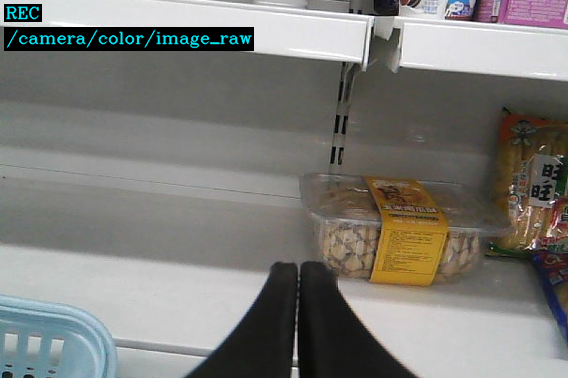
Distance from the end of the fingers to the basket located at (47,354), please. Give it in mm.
350
